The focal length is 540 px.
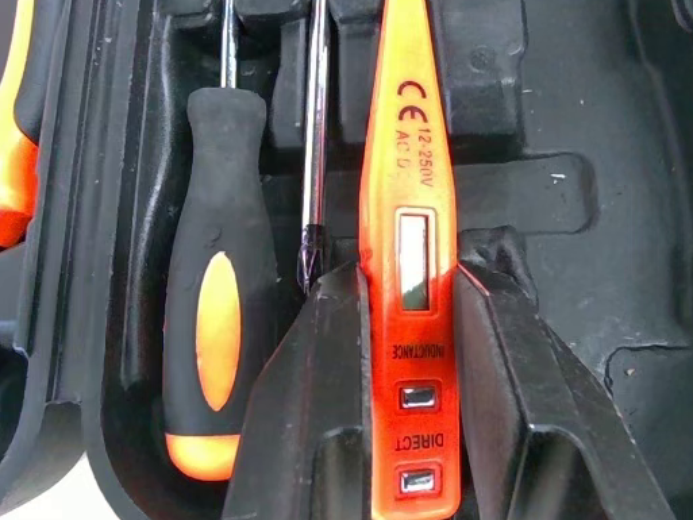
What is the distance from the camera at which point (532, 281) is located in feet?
0.36

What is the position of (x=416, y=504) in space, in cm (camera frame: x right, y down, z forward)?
(1.2, 4.2, 9.1)

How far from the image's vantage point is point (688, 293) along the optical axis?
110 mm

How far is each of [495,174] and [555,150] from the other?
0.01m

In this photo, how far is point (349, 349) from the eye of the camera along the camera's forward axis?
70 mm

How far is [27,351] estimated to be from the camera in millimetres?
111

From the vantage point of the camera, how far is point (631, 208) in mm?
117

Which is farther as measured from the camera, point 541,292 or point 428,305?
point 541,292

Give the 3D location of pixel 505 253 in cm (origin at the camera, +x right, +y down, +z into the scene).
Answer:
(3.2, -0.1, 10.6)

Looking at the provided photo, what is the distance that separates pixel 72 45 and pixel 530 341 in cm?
12.0

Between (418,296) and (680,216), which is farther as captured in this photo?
(680,216)

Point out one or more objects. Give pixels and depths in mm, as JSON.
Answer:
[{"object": "orange-and-black-handled screwdriver", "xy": [211, 318], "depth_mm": 109}, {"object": "thin orange screwdriver", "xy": [408, 216], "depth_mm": 95}]

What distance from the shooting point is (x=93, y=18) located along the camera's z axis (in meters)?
0.12

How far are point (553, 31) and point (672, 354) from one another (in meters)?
0.08

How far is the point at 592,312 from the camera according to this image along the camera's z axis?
4.50 inches

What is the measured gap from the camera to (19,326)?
0.368 ft

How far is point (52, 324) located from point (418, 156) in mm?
82

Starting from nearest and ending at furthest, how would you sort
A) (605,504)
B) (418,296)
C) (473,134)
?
1. (605,504)
2. (418,296)
3. (473,134)
